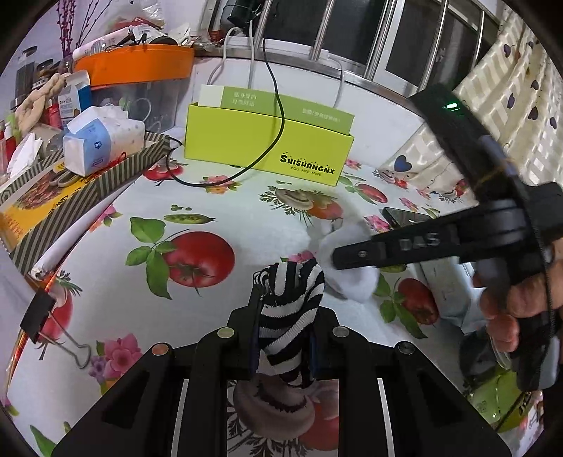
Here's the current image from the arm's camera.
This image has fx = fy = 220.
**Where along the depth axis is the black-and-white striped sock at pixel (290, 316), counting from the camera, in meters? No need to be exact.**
0.09

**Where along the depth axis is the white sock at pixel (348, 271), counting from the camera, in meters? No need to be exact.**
0.17

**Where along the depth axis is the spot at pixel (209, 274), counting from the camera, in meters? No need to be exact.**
0.18

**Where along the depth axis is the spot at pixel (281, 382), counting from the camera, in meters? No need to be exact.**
0.12

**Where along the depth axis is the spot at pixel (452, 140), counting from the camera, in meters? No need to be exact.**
0.08

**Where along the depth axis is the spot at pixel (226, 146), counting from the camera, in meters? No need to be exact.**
0.32

